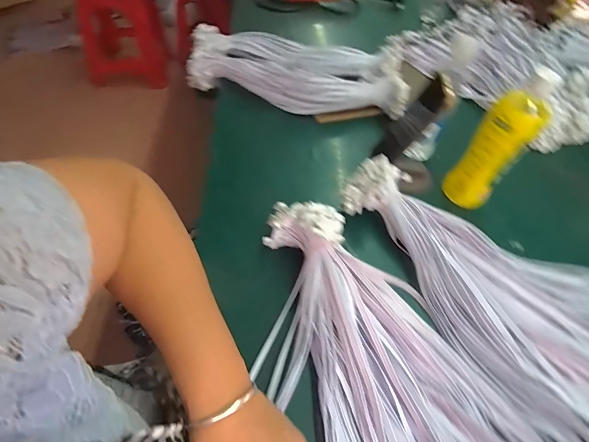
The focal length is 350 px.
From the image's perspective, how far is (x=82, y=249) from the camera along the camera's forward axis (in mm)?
213

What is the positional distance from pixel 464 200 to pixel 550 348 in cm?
22.0

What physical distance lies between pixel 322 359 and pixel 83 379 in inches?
8.79

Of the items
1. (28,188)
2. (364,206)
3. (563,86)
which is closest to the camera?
(28,188)

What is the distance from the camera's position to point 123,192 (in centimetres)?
28.4

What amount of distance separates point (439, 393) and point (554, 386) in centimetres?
12.6

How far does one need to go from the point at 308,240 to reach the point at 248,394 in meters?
0.19

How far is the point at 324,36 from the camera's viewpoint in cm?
98.3

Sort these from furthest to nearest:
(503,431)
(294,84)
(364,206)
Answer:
(294,84) → (364,206) → (503,431)

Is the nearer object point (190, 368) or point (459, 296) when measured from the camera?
point (190, 368)

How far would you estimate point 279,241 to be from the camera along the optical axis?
0.43m

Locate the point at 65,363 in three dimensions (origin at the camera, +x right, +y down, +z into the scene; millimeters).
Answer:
(-113, 70, 173)

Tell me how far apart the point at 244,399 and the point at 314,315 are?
0.409ft

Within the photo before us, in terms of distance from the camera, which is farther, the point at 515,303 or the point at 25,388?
the point at 515,303

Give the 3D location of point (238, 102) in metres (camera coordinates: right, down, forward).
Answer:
(-0.114, -0.241, 0.700)

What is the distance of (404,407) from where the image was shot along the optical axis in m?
0.34

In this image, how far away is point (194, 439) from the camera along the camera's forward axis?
0.25m

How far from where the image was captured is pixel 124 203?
0.927 feet

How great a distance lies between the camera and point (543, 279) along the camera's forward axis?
1.476 feet

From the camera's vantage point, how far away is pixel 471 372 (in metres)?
0.36

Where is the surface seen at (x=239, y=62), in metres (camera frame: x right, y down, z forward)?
(-0.106, -0.304, 0.662)

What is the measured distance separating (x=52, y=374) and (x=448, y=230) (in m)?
0.46

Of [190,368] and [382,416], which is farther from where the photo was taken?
[382,416]
